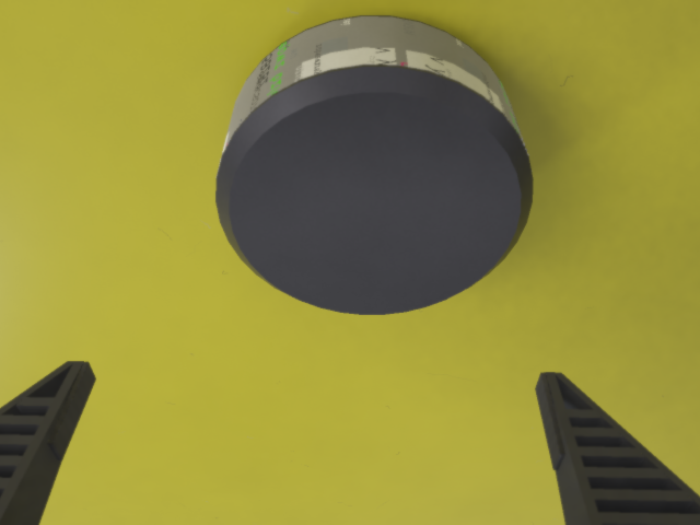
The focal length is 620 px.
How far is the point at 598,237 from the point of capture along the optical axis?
0.706ft

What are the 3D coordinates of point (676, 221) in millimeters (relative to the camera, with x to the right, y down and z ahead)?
(114, -14, 210)

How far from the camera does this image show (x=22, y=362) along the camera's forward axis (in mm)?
267

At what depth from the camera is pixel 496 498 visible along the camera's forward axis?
0.366 metres

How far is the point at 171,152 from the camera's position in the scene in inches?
7.51

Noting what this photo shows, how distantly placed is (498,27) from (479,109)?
35 millimetres

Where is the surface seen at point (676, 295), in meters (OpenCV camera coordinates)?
(0.129, 0.013, 0.237)

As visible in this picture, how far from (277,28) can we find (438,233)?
69 mm

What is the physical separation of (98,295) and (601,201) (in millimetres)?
185

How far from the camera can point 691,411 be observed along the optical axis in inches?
11.74

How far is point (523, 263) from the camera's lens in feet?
0.736

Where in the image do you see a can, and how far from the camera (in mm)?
[373,167], 151 mm

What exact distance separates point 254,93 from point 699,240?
16.6 cm

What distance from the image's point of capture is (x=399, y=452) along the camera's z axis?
12.79 inches

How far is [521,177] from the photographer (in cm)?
15.4
